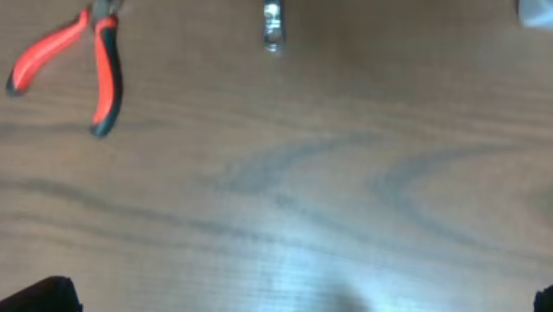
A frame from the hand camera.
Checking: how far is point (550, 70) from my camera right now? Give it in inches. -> 11.8 inches
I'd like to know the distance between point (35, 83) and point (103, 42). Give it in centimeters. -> 6.2 centimeters
